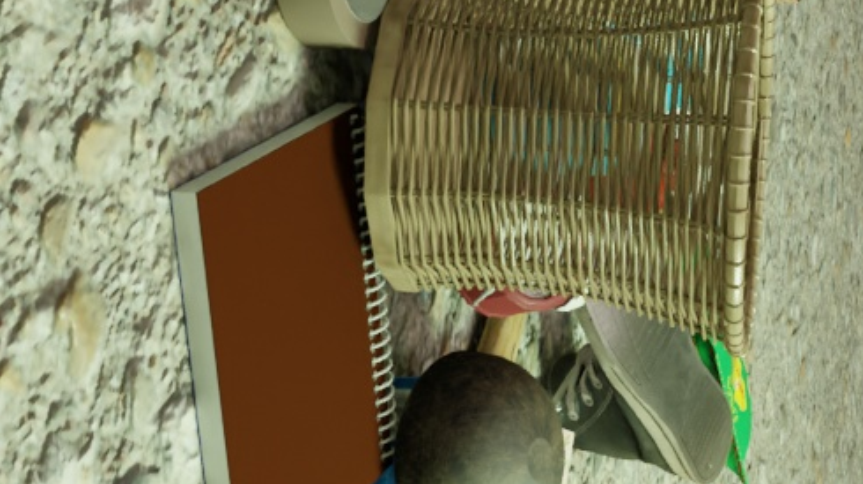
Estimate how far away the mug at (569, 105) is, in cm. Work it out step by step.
Opposite edges: (485, 82), (637, 83)
Actual size: about 9.9 cm
Size in the image = sqrt((637 - 485)^2 + (83 - 82)^2) = 152 px
Focal length: about 1620 px
Depth = focal length * actual size / size in the image = 1620 * 9.9 / 152 = 105.5 cm
